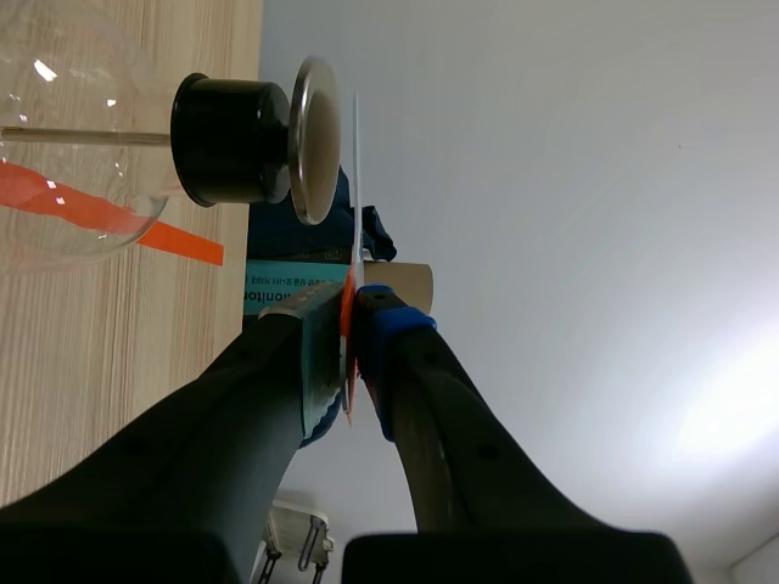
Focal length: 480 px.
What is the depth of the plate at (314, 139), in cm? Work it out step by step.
Real size ≈ 4.7 cm
Edge pixels: (314, 56), (314, 224)
Size in the image = 224 − 56 = 168 px
Distance = focal length × real size ÷ size in the image = 480 × 4.7 ÷ 168 = 13.4 cm
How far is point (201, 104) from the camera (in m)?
0.133
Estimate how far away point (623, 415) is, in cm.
145.3
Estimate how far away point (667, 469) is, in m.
1.638
